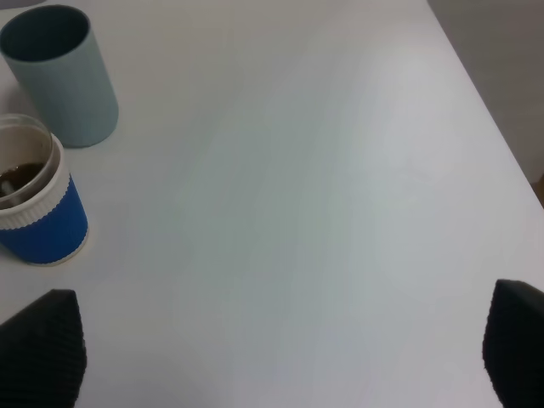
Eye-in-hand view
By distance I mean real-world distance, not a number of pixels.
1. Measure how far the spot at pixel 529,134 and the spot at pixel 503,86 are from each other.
Best guess: 0.175 m.
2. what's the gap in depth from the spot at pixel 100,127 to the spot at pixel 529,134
Around 0.569 m deeper.
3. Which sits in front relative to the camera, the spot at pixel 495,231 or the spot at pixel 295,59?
I'd say the spot at pixel 495,231.
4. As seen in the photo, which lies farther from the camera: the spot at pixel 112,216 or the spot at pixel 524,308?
the spot at pixel 112,216
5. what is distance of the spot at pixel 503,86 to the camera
That's 0.896 m.
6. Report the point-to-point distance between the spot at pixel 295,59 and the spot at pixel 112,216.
About 0.248 m apart.
